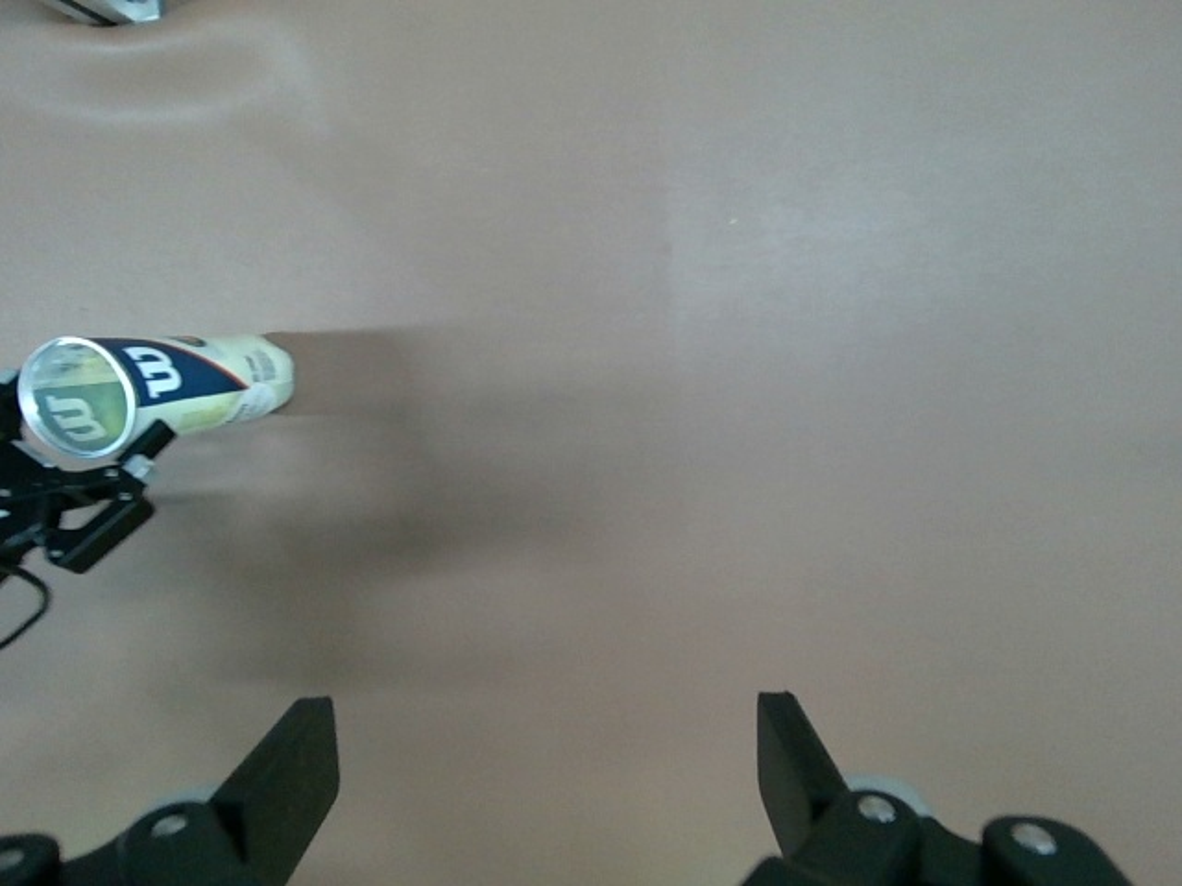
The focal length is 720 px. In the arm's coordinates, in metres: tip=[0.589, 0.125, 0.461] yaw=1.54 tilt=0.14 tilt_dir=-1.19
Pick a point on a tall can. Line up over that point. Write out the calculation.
Tall can: pixel (93, 395)
Going straight down, the gripper lands at: (646, 423)
Offset right in the image: about -0.349 m
Offset up in the image: about 0.042 m
Image right, in the arm's axes = (cos(yaw), sin(yaw)) = (cos(1.54), sin(1.54)) = (0.031, 1.000)
Image up, in the arm's axes = (-sin(yaw), cos(yaw)) = (-1.000, 0.031)
Move = offset right * image right + offset up * image up = -0.349 * (0.031, 1.000) + 0.042 * (-1.000, 0.031) = (-0.053, -0.348) m
Goal = tip + move = (0.589, 0.125) + (-0.053, -0.348) = (0.536, -0.223) m
Length of the move = sqrt((-0.053)^2 + (-0.348)^2) = 0.352 m
Already lined up (within 0.02 m)? 0.352 >= 0.02, so no
